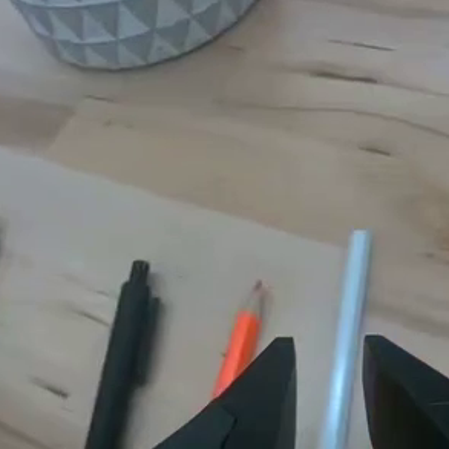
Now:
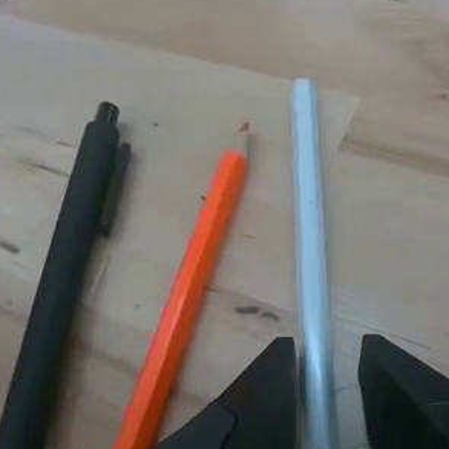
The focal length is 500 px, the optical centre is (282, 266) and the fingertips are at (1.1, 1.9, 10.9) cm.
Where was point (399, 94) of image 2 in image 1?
[390, 251]
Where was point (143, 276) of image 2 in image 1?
[172, 423]
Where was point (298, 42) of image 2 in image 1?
[305, 198]
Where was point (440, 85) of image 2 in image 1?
[425, 243]
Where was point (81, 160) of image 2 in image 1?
[120, 317]
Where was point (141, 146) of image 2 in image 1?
[169, 297]
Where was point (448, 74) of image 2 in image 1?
[433, 232]
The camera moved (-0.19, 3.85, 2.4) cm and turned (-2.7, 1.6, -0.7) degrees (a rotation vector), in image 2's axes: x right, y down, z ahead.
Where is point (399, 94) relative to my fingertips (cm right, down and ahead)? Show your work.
In image 1: (390, 251)
Lens distortion: small
Without the rotation = (390, 251) rotated by (2.7, -1.6, 0.7) degrees = (376, 229)
Shift in y = 229 − 94 = 135 px
Pixels from centre = 229 − 266 = -37 px
Depth = (focal length × move down − pixels from centre × move ahead) ÷ shift = (500 × 3.85 − (-37) × 2.4) ÷ 135 = (1925 − (-88.8)) ÷ 135 = 2013.8 ÷ 135 = 14.9 cm
Right of the camera = (x − centre x) × depth ÷ focal length = (399 − 282) × 14.9 ÷ 500 = 3.5 cm
Down from the camera = (y − centre y) × depth ÷ focal length = (94 − 266) × 14.9 ÷ 500 = -5.1 cm
Offset = (right, down, depth) − fingertips = (3.5, -5.1, 14.9) − (1.1, 1.9, 10.9) = (2.4, -7.0, 4.0) cm
Between the fingers? no
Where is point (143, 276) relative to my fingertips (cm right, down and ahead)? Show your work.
In image 1: (172, 423)
Lens distortion: small
Without the rotation = (172, 423) rotated by (2.7, -1.6, 0.7) degrees = (157, 397)
Shift in y = 397 − 276 = 121 px
Pixels from centre = 397 − 266 = 131 px
Depth = (focal length × move down − pixels from centre × move ahead) ÷ shift = (500 × 3.85 − 131 × 2.4) ÷ 121 = (1925 − 314.4) ÷ 121 = 1610.6 ÷ 121 = 13.3 cm
Right of the camera = (x − centre x) × depth ÷ focal length = (143 − 282) × 13.3 ÷ 500 = -3.7 cm
Down from the camera = (y − centre y) × depth ÷ focal length = (276 − 266) × 13.3 ÷ 500 = 0.3 cm
Offset = (right, down, depth) − fingertips = (-3.7, 0.3, 13.3) − (1.1, 1.9, 10.9) = (-4.8, -1.6, 2.4) cm
Between the fingers? no
